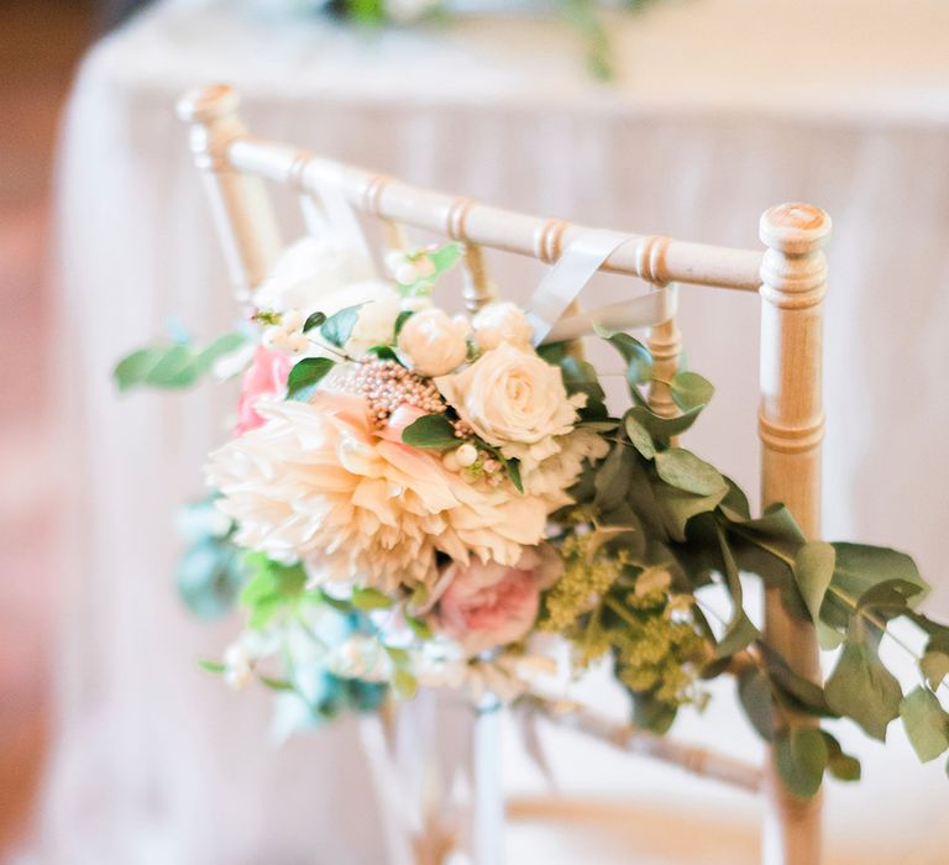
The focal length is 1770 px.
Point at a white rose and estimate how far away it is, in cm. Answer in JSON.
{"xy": [513, 402], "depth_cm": 86.8}
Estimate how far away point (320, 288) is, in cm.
98.3
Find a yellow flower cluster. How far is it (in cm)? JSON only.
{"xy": [632, 620], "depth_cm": 96.4}
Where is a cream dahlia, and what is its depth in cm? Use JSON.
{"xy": [362, 497], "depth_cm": 86.7}
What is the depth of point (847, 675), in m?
0.90
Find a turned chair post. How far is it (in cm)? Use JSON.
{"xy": [232, 188], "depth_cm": 108.2}
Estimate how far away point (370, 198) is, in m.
0.98
